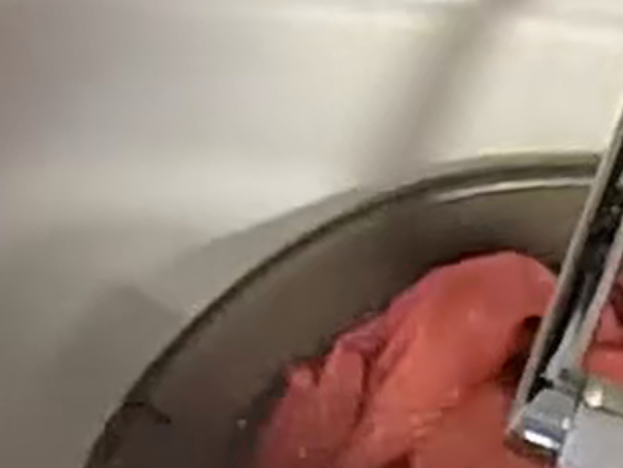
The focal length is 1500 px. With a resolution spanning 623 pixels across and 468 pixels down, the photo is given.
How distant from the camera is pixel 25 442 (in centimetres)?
62.8

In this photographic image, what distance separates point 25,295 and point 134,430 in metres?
0.122

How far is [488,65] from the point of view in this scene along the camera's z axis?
613 millimetres

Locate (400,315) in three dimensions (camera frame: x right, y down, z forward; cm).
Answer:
(3.5, 3.2, 58.4)

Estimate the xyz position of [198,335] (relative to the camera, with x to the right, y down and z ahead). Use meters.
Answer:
(-0.040, 0.036, 0.554)

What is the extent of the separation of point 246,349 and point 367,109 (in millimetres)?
117

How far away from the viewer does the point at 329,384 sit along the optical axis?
0.588m

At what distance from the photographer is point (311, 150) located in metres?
0.627

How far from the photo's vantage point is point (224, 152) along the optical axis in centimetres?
63.1

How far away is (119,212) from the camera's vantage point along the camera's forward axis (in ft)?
2.076

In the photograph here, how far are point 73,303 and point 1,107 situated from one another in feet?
0.284

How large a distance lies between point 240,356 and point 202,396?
0.075ft

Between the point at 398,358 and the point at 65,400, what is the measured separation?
148 mm

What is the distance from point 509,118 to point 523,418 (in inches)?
10.01

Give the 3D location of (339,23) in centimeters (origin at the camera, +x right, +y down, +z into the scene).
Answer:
(1.2, -8.7, 62.1)

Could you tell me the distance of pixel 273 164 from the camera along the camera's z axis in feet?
2.061

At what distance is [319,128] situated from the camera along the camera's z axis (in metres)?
0.626

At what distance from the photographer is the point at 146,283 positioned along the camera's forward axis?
0.665m
